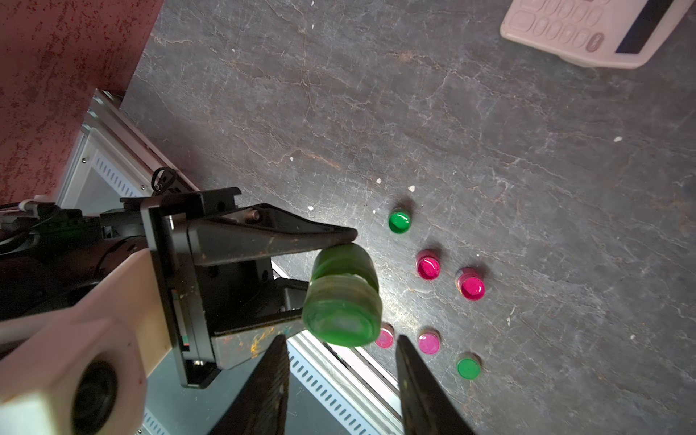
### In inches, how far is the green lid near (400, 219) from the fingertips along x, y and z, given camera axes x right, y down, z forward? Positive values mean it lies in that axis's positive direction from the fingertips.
(3.0, -1.6, 9.4)

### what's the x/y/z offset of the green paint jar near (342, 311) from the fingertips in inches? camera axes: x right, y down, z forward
(0.0, -0.5, 0.1)

